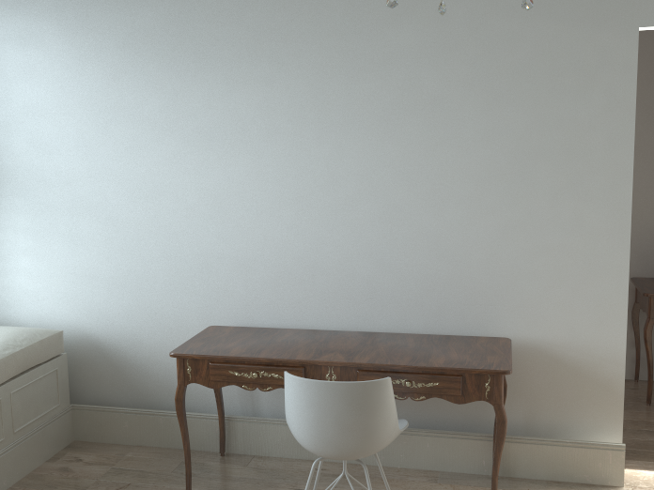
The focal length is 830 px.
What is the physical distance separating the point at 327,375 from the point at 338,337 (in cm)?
40

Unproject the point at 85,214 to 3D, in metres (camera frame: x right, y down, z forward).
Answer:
(-1.25, -0.16, 4.26)

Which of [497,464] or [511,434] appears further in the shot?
[511,434]

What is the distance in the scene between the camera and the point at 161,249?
4.20m

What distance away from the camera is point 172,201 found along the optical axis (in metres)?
4.15

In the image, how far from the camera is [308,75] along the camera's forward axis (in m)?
3.93

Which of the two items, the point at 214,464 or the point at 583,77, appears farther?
the point at 214,464

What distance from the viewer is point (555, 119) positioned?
12.3 ft

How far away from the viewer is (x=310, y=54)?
392 centimetres

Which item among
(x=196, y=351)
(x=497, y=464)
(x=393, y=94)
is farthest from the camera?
(x=393, y=94)

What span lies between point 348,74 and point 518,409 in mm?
1749

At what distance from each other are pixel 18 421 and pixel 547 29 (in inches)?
118

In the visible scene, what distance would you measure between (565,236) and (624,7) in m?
0.99

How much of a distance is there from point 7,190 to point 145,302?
0.97 m

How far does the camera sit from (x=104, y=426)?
4.30 metres

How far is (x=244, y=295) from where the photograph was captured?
163 inches

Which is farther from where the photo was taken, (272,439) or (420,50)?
(272,439)

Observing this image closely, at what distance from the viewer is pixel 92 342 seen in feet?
14.3

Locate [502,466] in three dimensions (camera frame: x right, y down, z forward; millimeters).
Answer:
(806, 1023, 3897)

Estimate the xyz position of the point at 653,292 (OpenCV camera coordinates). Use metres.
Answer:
(1.83, 0.27, 4.83)

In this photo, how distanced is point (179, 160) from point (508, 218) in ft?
5.27

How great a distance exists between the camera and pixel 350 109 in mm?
3911

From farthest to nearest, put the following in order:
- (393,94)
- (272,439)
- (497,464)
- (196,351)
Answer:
1. (272,439)
2. (393,94)
3. (196,351)
4. (497,464)
